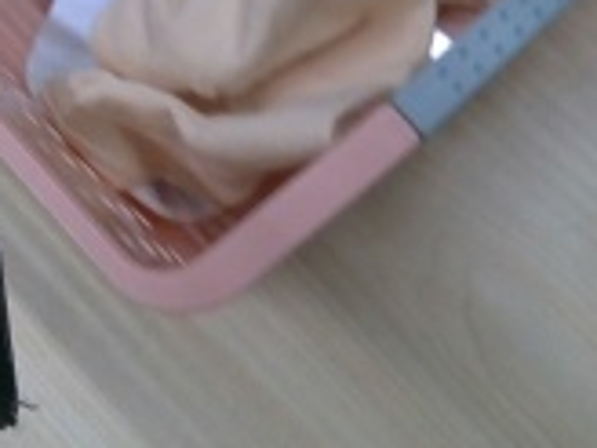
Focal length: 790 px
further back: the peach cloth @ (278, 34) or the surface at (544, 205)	The surface at (544, 205)
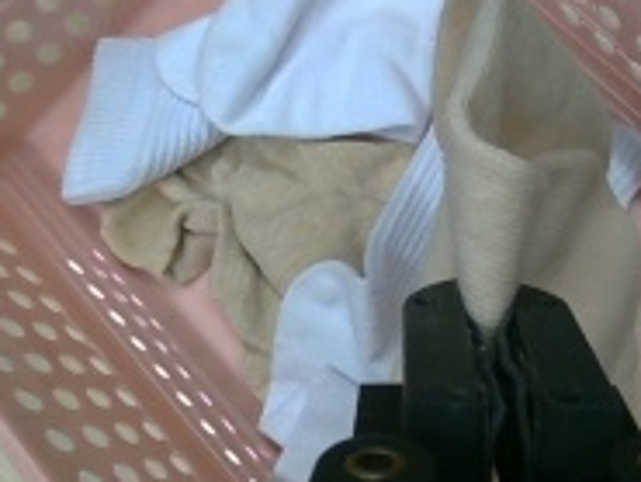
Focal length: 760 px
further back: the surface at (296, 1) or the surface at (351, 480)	The surface at (296, 1)
